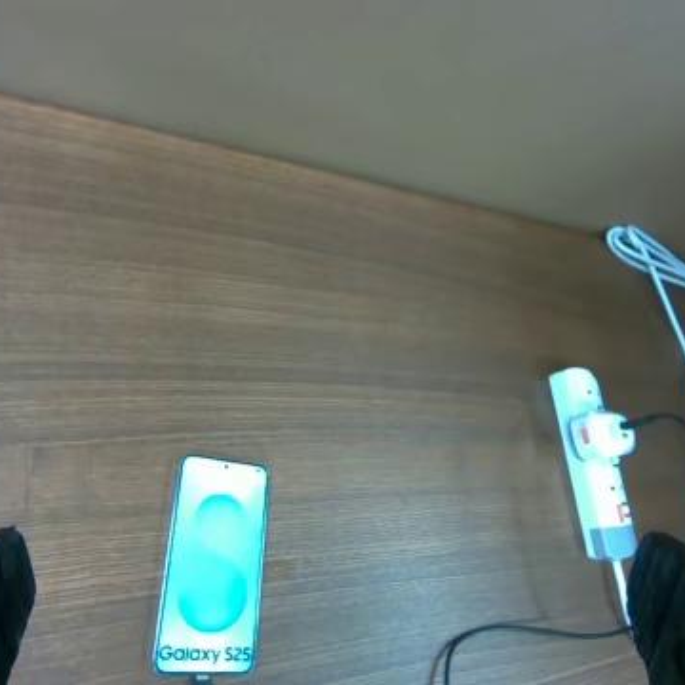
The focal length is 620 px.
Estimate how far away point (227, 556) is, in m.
0.44
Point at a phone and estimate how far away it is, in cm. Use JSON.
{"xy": [206, 644], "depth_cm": 41.6}
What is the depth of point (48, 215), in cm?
47.0
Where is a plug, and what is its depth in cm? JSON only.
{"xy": [602, 438], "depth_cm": 62.8}
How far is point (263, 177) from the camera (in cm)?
58.9
